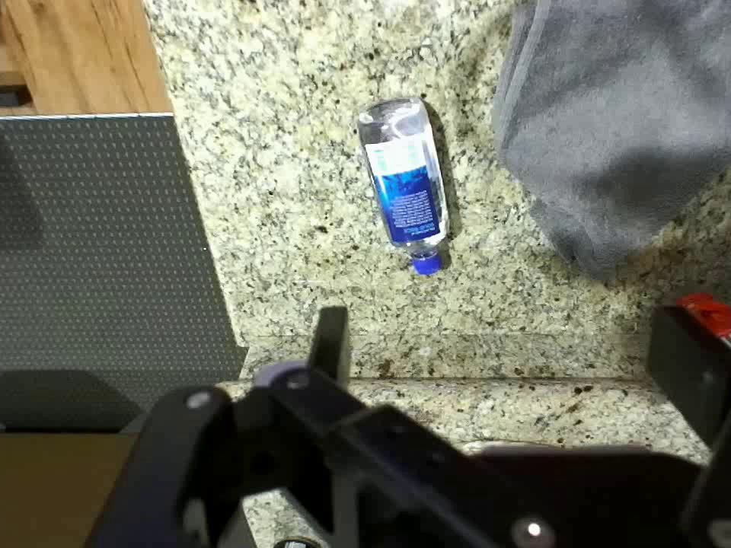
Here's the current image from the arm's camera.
Query: Find the depth of the speckled granite worktop at <288, 189>. (in centimeters)
Result: 58.9 centimeters
Query: At what distance from the camera does the rumpled grey cloth towel at <663, 115> appear in centimeters?
Result: 47.0 centimeters
Query: Compare the surface at <595, 30> with the surface at <156, 314>: which one is closer to the camera?
Result: the surface at <595, 30>
